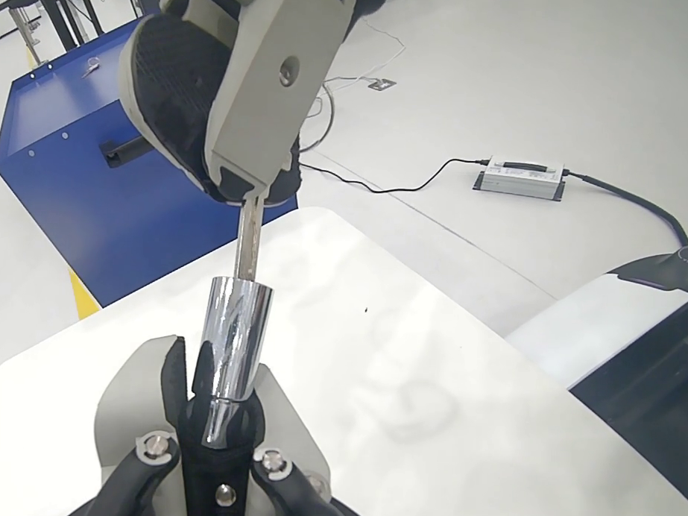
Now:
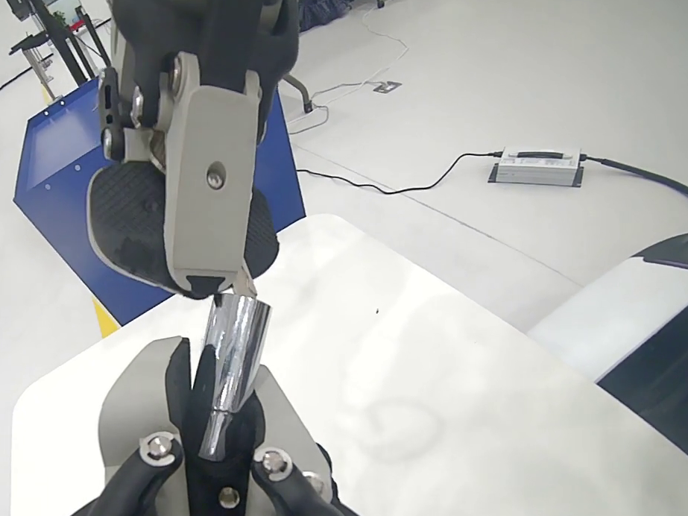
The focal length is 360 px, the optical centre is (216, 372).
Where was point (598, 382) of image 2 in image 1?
[571, 391]
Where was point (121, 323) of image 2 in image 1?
[102, 304]
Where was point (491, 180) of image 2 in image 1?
[476, 187]
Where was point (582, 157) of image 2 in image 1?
[565, 172]
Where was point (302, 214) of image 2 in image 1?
[294, 205]
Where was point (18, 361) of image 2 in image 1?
out of view
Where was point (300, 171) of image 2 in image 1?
hidden
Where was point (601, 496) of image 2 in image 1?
[574, 504]
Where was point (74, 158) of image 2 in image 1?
[62, 125]
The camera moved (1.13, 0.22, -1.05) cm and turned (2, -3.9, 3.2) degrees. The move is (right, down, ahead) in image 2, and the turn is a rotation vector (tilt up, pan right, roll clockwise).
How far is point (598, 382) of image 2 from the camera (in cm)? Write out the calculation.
In image 1: (571, 391)
Lens distortion: too large to triangulate
Depth ≈ 50.2 cm
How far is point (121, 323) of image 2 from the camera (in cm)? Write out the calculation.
In image 1: (102, 304)
Lens distortion: small
Corrected for the turn = (102, 304) rotated by (-2, 3.9, -3.2) degrees = (126, 324)
Shift in x = 126 - 121 = 5 px, too small to triangulate
Depth ≈ 66.3 cm
